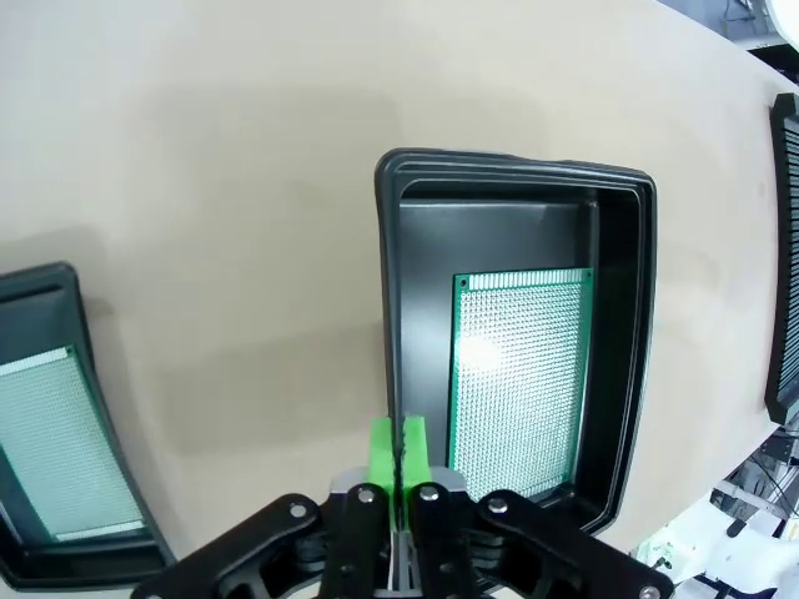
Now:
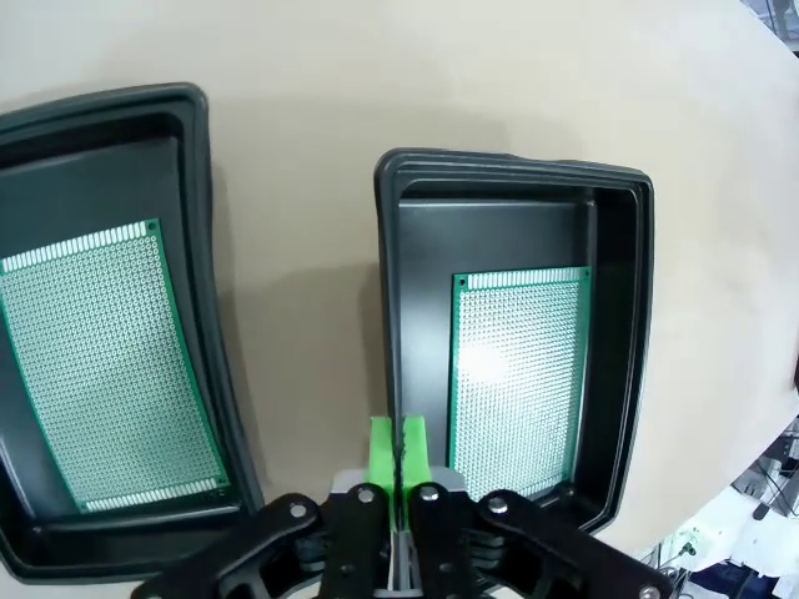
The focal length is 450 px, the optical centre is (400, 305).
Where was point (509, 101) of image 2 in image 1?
[357, 203]
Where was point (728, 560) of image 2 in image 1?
[703, 575]
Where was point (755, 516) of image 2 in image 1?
[729, 532]
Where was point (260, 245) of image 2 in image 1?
[148, 357]
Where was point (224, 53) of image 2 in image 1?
[102, 208]
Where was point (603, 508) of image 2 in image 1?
on the gripper
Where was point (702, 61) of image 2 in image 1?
[618, 97]
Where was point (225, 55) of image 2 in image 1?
[103, 210]
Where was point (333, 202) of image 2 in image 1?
[199, 320]
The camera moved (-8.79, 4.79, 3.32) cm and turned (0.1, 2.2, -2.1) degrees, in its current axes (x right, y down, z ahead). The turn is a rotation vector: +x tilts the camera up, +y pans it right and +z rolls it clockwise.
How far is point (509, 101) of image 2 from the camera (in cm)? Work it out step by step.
Match in image 1: (357, 203)
Lens distortion: too large to triangulate
Depth by eye ≈ 21.2 cm
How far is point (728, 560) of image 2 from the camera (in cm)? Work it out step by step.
Match in image 1: (703, 575)
Lens distortion: too large to triangulate
Depth by eye ≈ 57.3 cm
